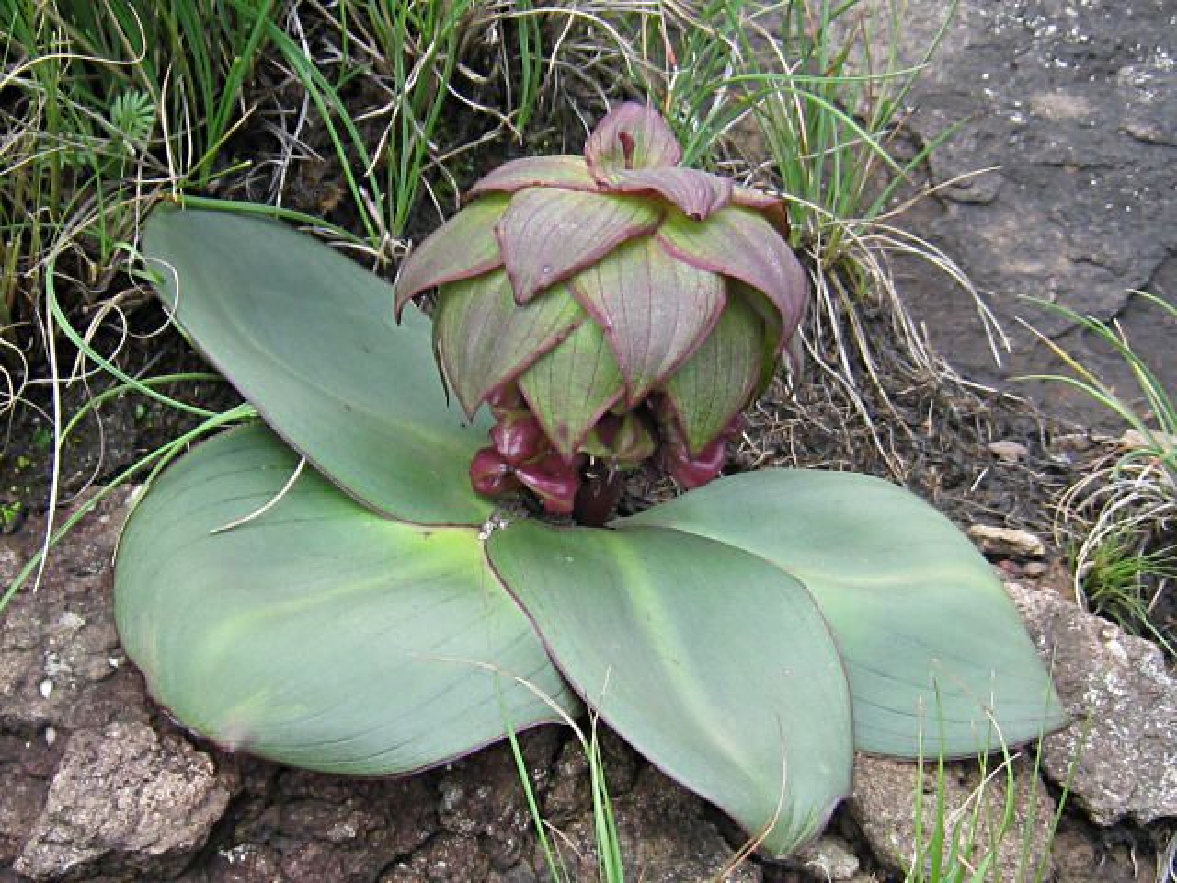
In the comparison between the rosette of broad leaves at (526, 607) and the small pebble at (1006, 541), the closer to the camera is the rosette of broad leaves.
The estimated length of the small pebble at (1006, 541) is 21 millimetres.
A grasp on the leafy crown of bracts at (609, 309) requires a jaw opening of about 80 millimetres.
